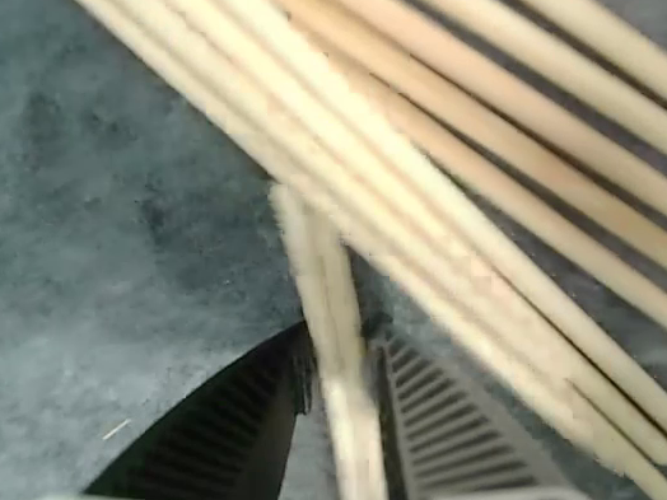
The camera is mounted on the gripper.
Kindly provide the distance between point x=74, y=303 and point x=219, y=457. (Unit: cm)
about 4.8 cm

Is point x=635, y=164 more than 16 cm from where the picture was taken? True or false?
false

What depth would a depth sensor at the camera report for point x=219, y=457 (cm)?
about 9.1 cm

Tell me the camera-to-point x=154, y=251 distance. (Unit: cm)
about 11.2 cm

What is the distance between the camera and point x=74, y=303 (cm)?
about 11.6 cm

